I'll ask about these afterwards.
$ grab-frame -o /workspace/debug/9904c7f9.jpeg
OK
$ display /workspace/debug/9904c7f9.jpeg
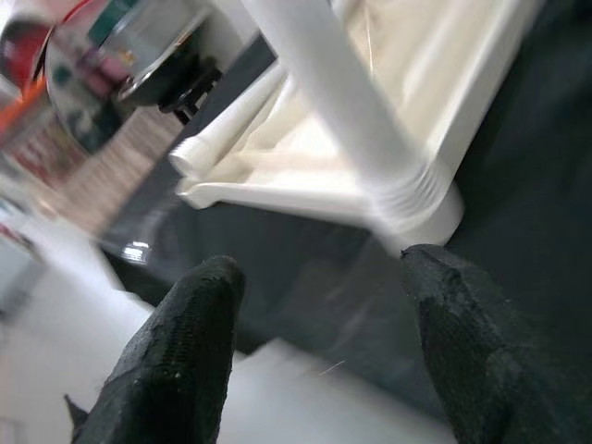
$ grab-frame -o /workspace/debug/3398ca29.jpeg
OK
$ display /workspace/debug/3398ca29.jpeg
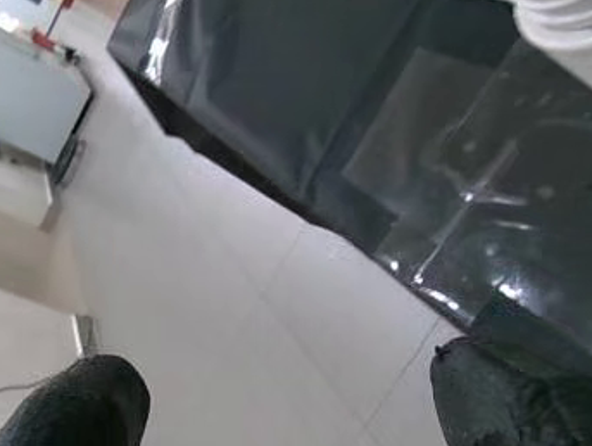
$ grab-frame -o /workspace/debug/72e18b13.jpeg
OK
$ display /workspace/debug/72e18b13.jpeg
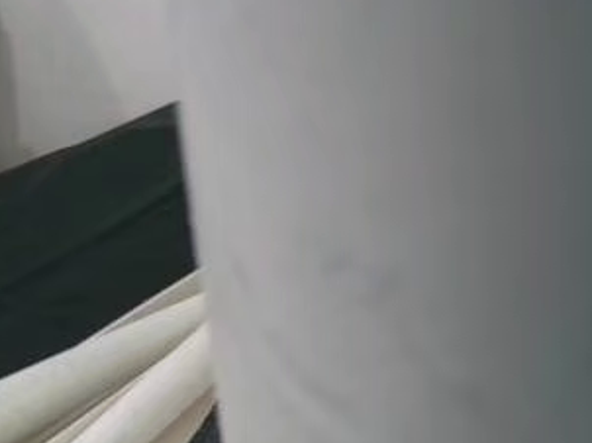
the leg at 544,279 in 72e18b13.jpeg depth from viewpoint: 54 mm
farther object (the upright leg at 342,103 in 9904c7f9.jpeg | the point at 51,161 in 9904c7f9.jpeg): the point at 51,161 in 9904c7f9.jpeg
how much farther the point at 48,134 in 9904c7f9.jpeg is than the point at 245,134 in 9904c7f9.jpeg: 698 mm
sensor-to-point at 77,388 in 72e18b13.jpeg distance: 387 mm
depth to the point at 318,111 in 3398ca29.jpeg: 363 mm
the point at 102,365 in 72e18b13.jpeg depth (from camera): 403 mm
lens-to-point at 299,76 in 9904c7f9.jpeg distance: 180 mm
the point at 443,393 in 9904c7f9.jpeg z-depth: 81 mm
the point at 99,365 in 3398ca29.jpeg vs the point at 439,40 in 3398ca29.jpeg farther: the point at 439,40 in 3398ca29.jpeg
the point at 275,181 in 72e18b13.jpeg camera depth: 61 mm
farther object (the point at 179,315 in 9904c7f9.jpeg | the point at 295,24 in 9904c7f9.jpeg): the point at 295,24 in 9904c7f9.jpeg
